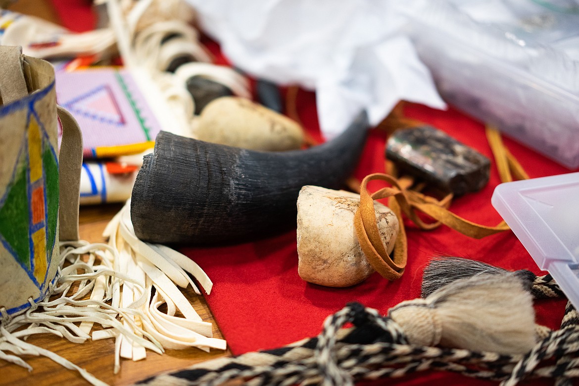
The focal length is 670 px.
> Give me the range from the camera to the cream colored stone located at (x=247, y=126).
588 millimeters
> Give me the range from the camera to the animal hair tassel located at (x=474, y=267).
452 millimeters
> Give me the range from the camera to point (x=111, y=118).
602 millimeters
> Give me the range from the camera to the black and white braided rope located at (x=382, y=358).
392 millimeters
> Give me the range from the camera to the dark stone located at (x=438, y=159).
567 millimeters
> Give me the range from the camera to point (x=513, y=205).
458 millimeters
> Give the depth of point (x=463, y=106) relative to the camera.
719 millimeters
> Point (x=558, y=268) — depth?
424 millimeters
